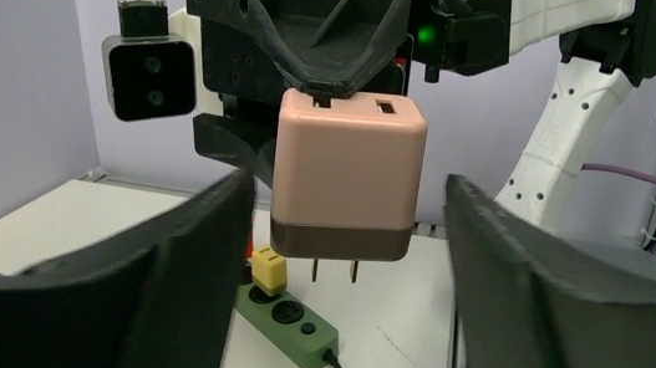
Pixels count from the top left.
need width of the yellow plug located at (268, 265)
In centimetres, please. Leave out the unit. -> 4.1
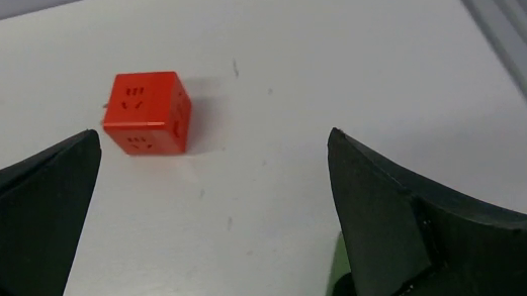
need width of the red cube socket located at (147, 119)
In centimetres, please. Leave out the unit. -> 7.9
